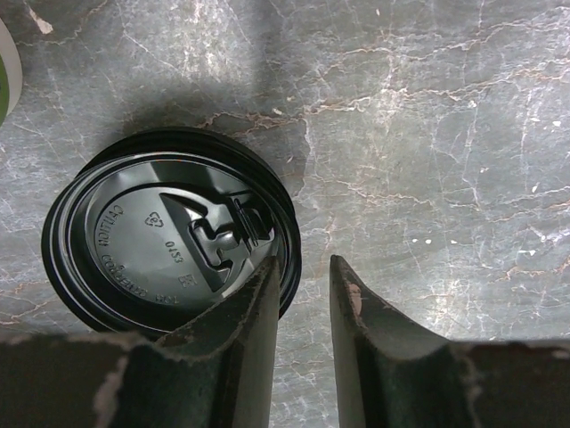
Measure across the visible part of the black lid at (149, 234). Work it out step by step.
Real span ≈ 9.4 cm
Endpoints: (43, 252), (293, 210)
Apparent span = √((293 - 43)² + (252 - 210)²) = 254 px
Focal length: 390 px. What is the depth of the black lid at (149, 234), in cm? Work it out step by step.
Depth = focal length × real span / apparent span = 390 × 9.4 / 254 = 14.4 cm
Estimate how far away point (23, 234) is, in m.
0.180
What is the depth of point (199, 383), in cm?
4.6
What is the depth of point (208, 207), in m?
0.141
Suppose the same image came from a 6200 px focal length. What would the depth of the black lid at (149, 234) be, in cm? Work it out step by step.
Depth = focal length × real span / apparent span = 6200 × 9.4 / 254 = 229.4 cm
